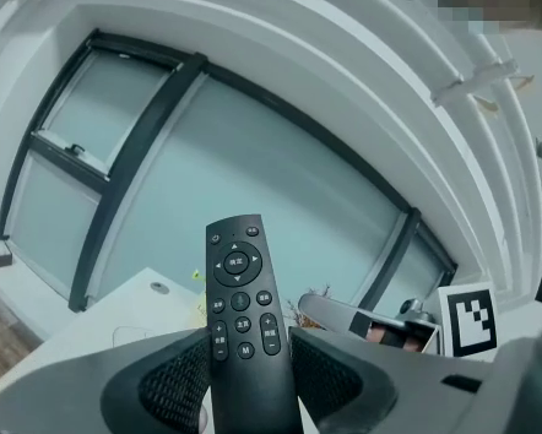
* **depth of the black remote control near (249,338):** 9 cm.
* **depth of the spot at pixel (92,184):** 74 cm.
* **depth of the spot at pixel (234,247):** 11 cm.
* **depth of the spot at pixel (316,247):** 106 cm.
* **depth of the spot at pixel (302,226):** 104 cm.
* **depth of the spot at pixel (323,242):** 107 cm.
* **Euclidean distance the spot at pixel (234,247) to the black remote control near (249,338):** 5 cm.
* **estimated depth of the spot at pixel (125,92):** 80 cm.
